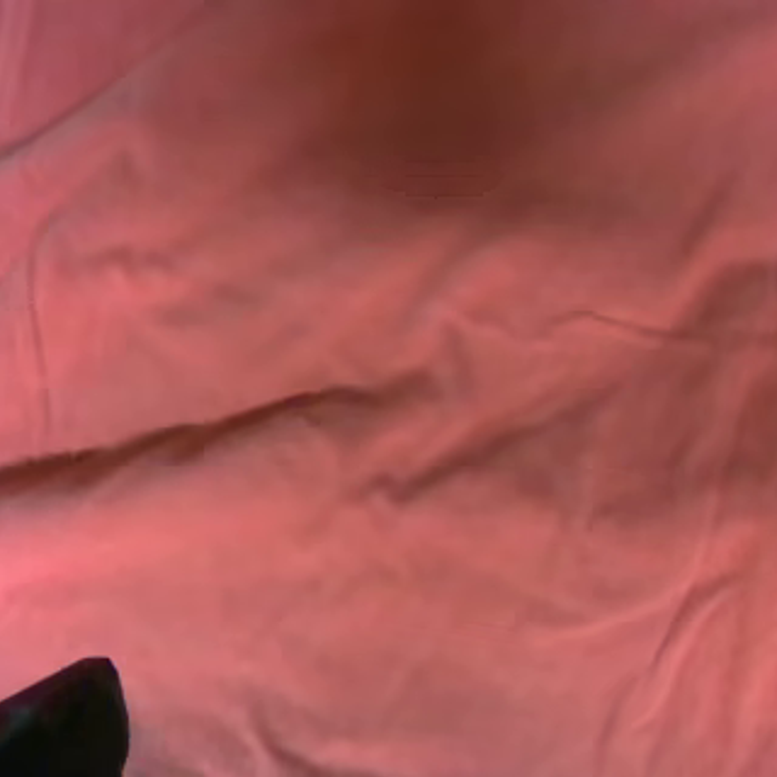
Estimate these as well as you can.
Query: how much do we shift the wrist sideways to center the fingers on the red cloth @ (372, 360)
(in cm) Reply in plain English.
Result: Lining my fingers up with the red cloth @ (372, 360) takes a sideways move of 4.5 centimetres to the left.
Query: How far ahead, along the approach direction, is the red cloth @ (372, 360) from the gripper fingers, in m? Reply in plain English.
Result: Measured along the approach axis, the fingertips are short of the red cloth @ (372, 360) by 0.172 metres.
